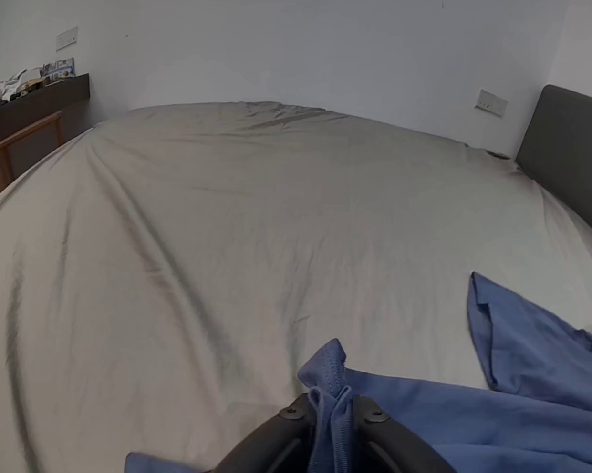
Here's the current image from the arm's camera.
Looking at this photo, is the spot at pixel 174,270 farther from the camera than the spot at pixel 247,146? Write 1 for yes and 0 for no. 0
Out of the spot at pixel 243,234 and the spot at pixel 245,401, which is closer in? the spot at pixel 245,401
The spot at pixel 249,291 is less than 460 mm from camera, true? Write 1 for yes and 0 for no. 1
